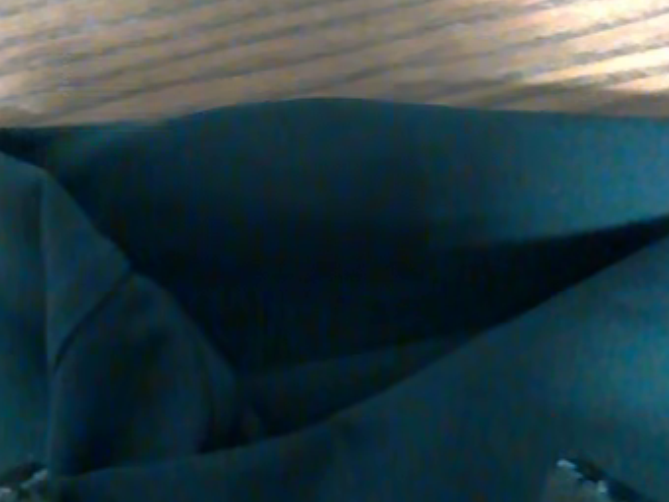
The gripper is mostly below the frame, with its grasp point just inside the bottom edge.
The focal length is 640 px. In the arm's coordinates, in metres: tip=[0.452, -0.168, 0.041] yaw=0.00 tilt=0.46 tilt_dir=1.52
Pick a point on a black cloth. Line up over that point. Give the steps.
Black cloth: pixel (331, 306)
Going straight down, the gripper lands at: (296, 469)
Offset right in the image ≈ 0.007 m
Offset up in the image ≈ 0.026 m
Image right, in the arm's axes = (cos(yaw), sin(yaw)) = (cos(0.00), sin(0.00)) = (1.000, 0.000)
Image up, in the arm's axes = (-sin(yaw), cos(yaw)) = (0.000, 1.000)
Move = offset right * image right + offset up * image up = 0.007 * (1.000, 0.000) + 0.026 * (0.000, 1.000) = (0.007, 0.026) m
Target = tip + move = (0.452, -0.168) + (0.007, 0.026) = (0.459, -0.142) m
Length of the move = sqrt(0.007^2 + 0.026^2) = 0.027 m
Lined up already (within 0.02 m)? 0.027 >= 0.02, so no
